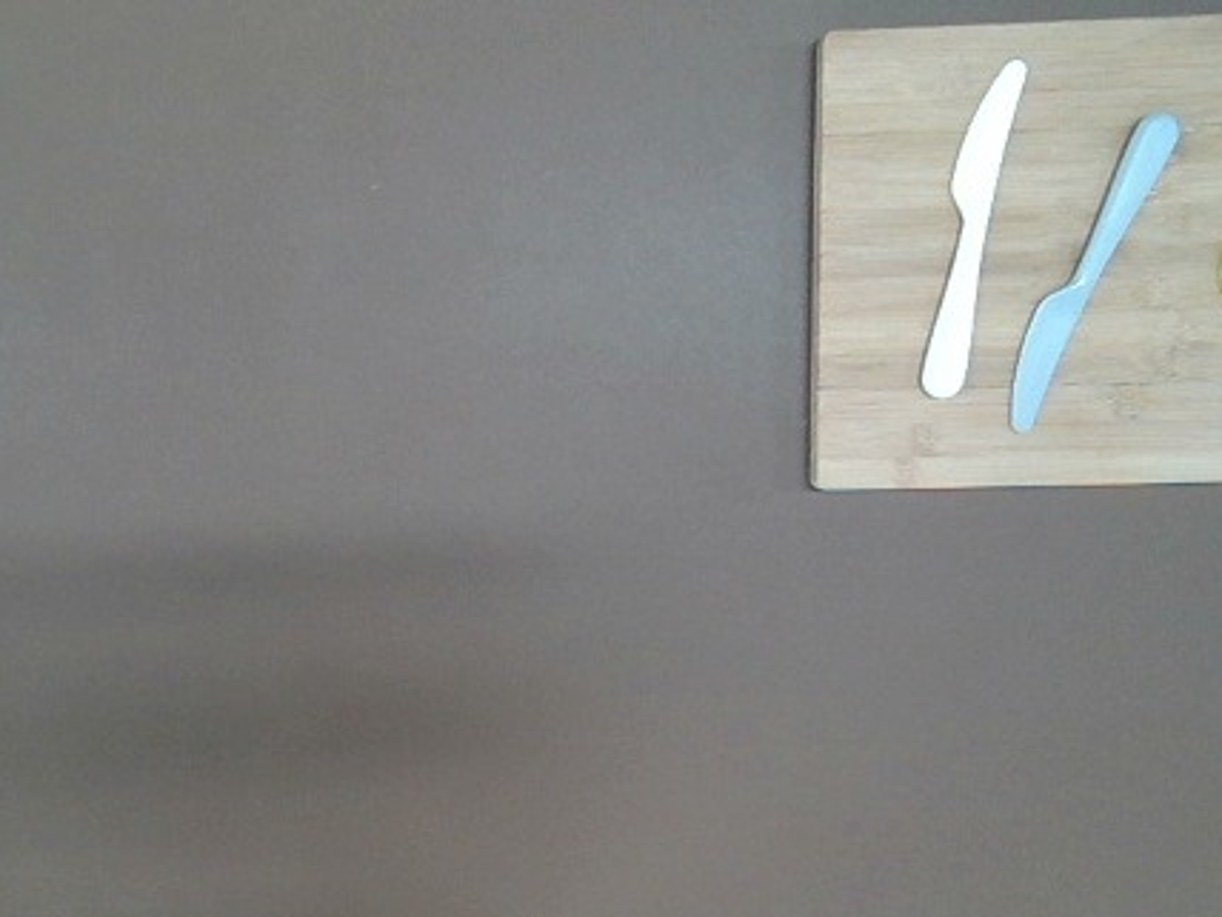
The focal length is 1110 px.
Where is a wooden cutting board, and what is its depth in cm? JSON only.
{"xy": [872, 261], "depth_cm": 59.0}
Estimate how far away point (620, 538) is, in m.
0.631
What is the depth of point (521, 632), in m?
0.643
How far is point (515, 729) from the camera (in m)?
0.652
